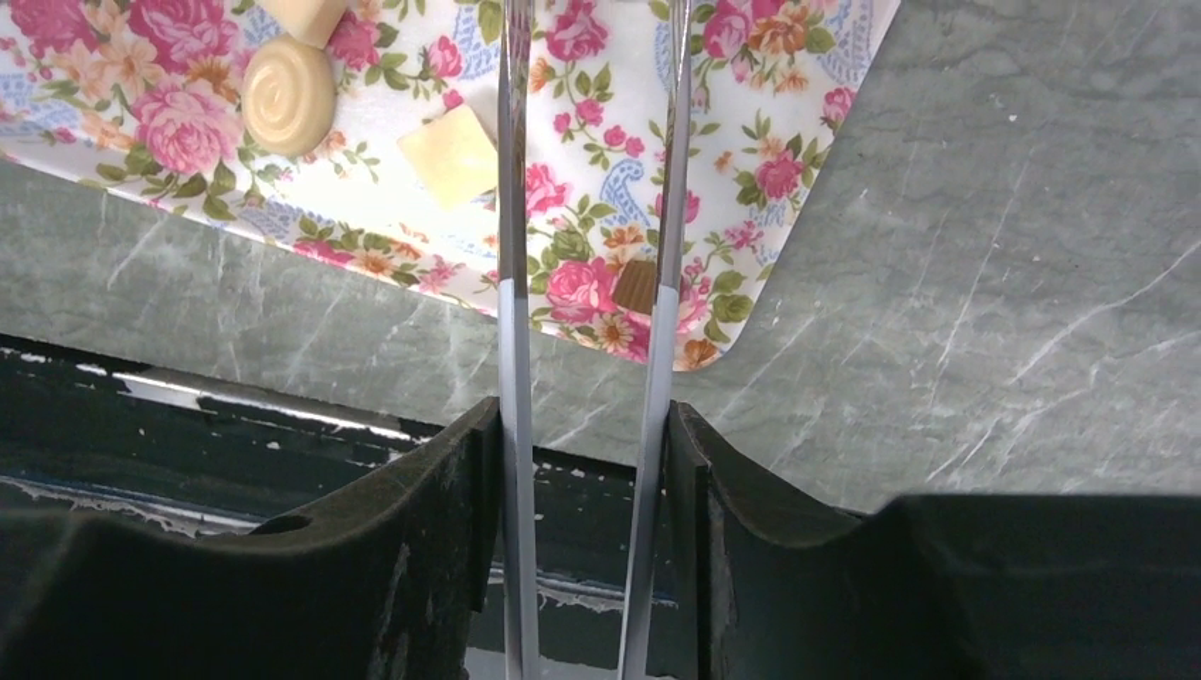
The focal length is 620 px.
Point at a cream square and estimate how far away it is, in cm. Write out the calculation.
Pixel: (448, 155)
Endpoints: (432, 121), (475, 198)
Size in the image = sqrt((475 - 432)^2 + (198 - 121)^2) = 88 px
True size: about 2.7 cm
Depth = focal length * true size / size in the image = 620 * 2.7 / 88 = 19.0 cm
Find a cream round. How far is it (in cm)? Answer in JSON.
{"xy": [288, 95], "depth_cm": 19.2}
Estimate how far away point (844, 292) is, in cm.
24.1
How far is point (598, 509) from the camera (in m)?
0.280
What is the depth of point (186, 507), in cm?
27.0
